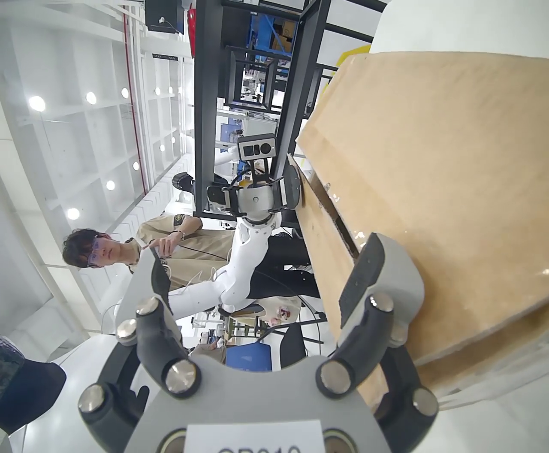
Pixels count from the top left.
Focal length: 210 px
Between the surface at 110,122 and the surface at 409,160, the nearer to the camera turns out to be the surface at 409,160.
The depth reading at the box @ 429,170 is 0.09m.
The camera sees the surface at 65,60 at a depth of 3.03m.
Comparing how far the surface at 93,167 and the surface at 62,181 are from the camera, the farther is the surface at 93,167.
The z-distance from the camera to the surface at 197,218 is 1.10m.
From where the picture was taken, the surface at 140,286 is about 0.09m away.
